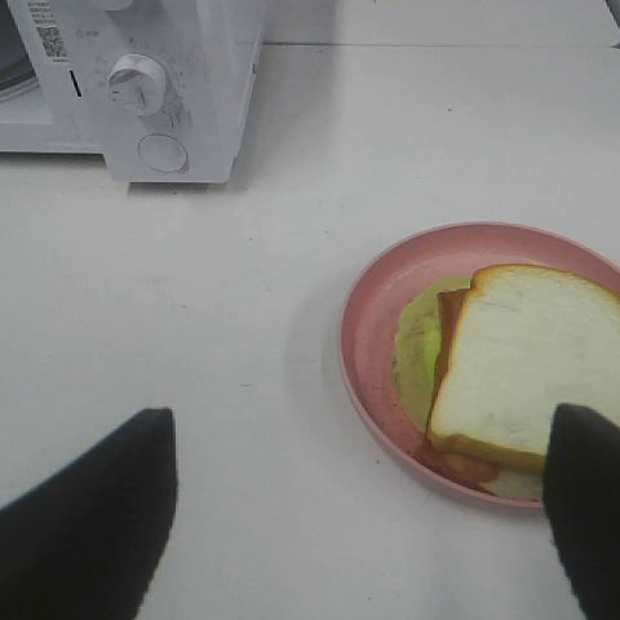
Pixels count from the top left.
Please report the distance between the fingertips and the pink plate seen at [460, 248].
approx. 35.8 centimetres

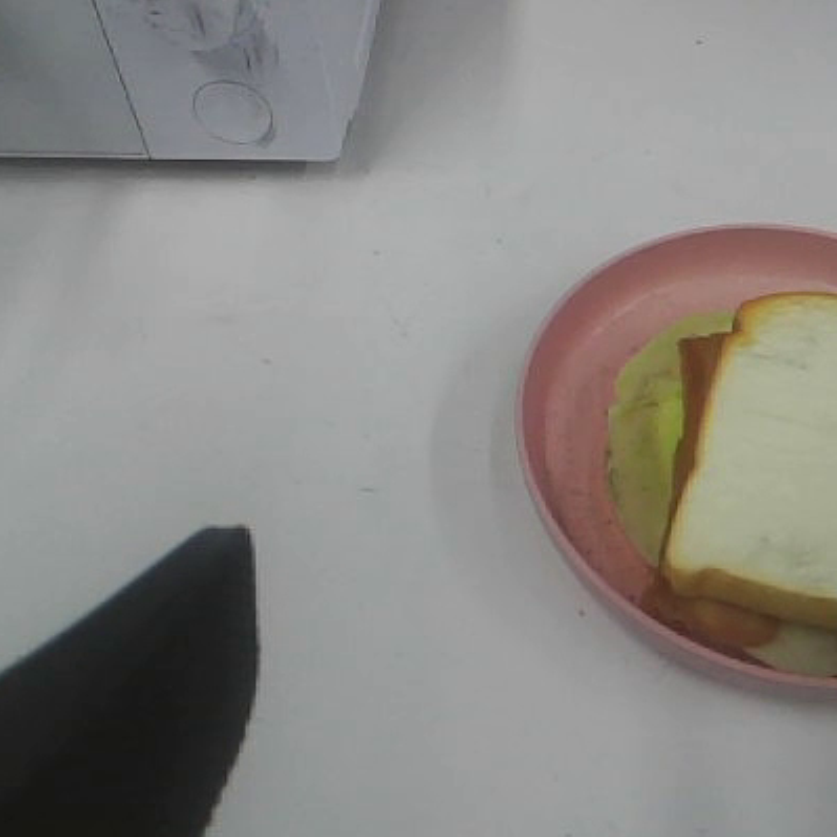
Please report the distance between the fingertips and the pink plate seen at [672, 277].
approx. 35.0 centimetres

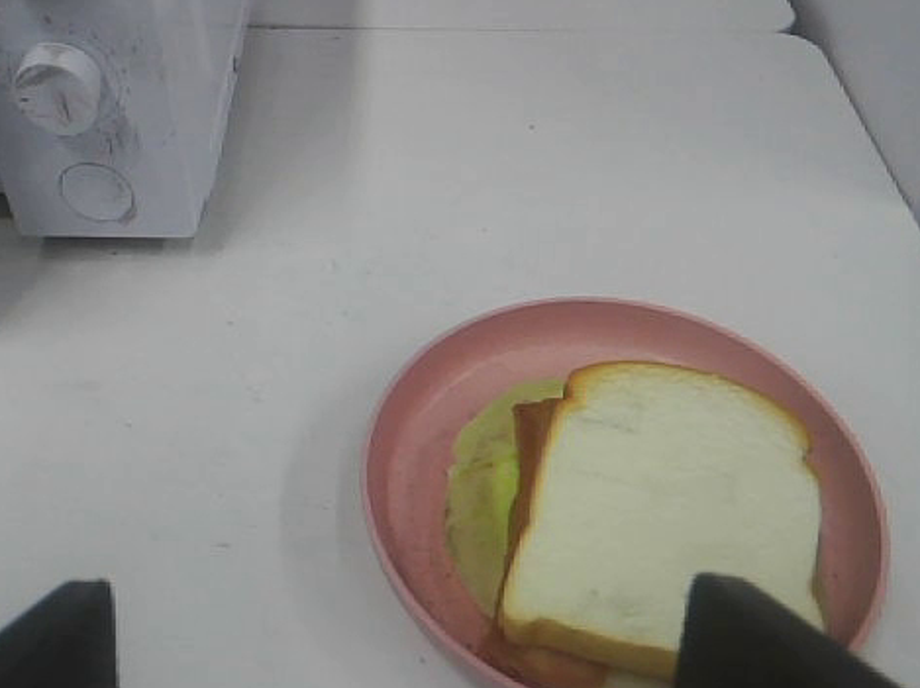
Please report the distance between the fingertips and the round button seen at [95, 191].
approx. 42.0 centimetres

